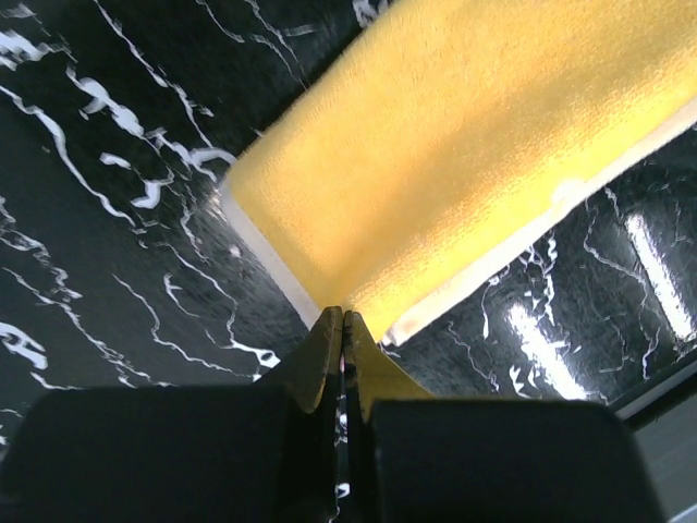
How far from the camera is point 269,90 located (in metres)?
0.191

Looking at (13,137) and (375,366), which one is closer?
(375,366)

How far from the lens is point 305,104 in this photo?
18.5 centimetres

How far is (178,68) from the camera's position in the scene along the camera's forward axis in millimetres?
182

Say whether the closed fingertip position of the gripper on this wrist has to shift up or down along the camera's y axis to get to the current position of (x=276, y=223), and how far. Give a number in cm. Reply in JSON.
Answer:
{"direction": "up", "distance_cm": 3.8}

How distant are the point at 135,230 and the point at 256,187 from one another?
6.7 centimetres

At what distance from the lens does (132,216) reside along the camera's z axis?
0.667 ft

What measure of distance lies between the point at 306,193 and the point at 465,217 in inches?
2.73

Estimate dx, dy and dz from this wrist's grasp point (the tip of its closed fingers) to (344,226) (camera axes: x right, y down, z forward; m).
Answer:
(0.000, -0.036, 0.035)

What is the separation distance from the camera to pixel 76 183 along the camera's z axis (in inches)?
7.63

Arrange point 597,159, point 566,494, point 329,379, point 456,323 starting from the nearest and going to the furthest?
point 566,494, point 329,379, point 597,159, point 456,323

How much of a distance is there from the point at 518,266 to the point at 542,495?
0.766 feet

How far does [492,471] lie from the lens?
0.031 metres

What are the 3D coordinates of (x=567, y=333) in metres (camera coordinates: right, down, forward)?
(0.141, 0.044, 0.273)

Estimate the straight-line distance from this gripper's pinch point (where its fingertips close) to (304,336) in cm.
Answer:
9.9

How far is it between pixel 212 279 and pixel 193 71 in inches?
3.92

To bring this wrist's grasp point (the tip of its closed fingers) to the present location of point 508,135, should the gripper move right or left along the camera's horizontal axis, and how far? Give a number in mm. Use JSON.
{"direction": "right", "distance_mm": 62}

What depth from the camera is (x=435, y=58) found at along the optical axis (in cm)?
16.8

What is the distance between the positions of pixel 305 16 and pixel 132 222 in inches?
4.89

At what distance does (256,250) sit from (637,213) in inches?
8.59

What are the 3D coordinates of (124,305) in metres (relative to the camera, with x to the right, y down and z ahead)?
(-0.117, 0.021, 0.220)

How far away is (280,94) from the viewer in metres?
0.192

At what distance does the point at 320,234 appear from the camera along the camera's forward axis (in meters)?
0.188

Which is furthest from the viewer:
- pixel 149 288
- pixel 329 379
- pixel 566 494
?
pixel 149 288

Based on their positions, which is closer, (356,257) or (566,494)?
(566,494)

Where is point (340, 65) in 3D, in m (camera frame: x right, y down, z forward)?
(-0.004, -0.085, 0.180)

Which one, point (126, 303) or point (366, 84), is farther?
point (126, 303)
